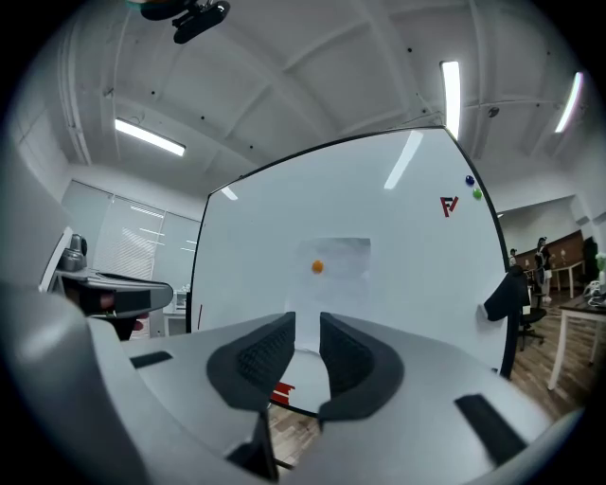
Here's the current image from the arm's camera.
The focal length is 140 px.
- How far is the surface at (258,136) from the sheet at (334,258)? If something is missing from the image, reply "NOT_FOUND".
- 3.19 m
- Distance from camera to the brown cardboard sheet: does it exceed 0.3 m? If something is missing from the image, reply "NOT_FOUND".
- NOT_FOUND
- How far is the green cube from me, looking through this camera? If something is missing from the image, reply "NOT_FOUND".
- NOT_FOUND
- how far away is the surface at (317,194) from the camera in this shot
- 0.45 m
